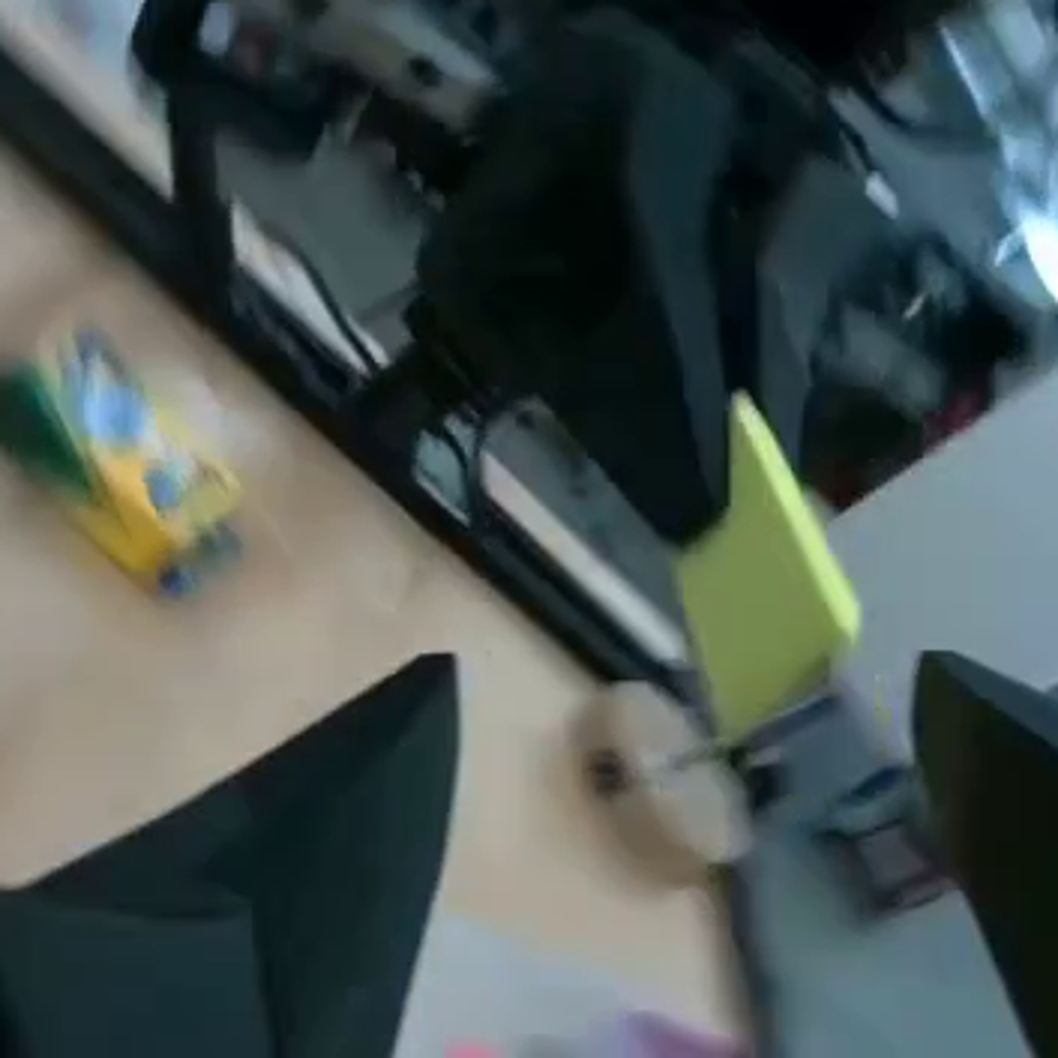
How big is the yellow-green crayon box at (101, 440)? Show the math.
Actual span: about 12.0 cm
Edge pixels: (22, 361), (223, 562)
Span in the image = sqrt((223 - 22)^2 + (562 - 361)^2) = 284 px
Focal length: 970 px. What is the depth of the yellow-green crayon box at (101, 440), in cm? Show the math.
Distance = focal length * actual span / span in the image = 970 * 12.0 / 284 = 41.0 cm
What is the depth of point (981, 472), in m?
0.562
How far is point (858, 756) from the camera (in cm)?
413.4
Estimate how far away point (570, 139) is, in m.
0.154
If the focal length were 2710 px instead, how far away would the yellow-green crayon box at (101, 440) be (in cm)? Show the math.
Distance = focal length * actual span / span in the image = 2710 * 12.0 / 284 = 114.5 cm
